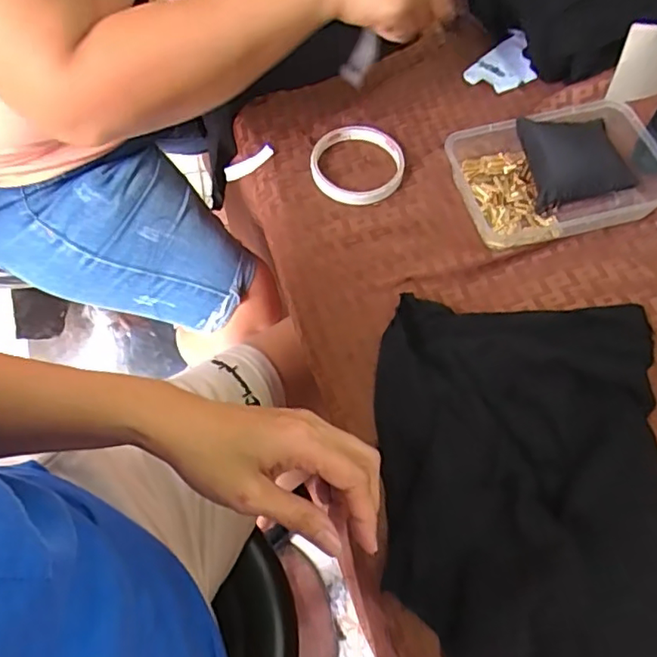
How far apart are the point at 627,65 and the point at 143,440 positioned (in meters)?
0.536

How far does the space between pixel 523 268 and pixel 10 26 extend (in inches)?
16.97

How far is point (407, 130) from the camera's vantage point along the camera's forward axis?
0.553m

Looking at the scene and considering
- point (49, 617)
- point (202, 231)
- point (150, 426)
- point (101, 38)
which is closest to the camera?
point (49, 617)

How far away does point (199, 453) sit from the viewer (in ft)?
1.061

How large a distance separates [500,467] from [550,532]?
0.164ft

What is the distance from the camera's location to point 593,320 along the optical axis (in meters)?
0.452

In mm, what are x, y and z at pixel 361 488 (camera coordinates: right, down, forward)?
(19, 95, 341)

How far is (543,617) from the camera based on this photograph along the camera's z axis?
364mm

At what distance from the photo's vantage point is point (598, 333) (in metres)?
0.448

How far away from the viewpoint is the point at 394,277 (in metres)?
0.474

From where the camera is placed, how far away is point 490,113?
0.554 m

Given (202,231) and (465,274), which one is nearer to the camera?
(465,274)

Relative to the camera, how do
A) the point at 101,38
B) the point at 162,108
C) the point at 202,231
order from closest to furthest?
the point at 101,38 → the point at 162,108 → the point at 202,231

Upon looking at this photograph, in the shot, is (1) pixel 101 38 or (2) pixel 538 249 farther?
(2) pixel 538 249

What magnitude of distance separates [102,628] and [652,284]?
484mm

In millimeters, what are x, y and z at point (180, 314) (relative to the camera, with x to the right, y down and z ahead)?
(-190, -19, 727)

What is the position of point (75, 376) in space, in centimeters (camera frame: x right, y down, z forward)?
(-15.8, 3.0, 35.3)

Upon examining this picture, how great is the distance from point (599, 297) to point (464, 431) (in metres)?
0.182

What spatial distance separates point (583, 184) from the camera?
0.493 metres

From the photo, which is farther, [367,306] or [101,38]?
[367,306]

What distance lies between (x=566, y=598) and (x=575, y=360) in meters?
0.170

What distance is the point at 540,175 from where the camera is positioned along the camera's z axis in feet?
1.591
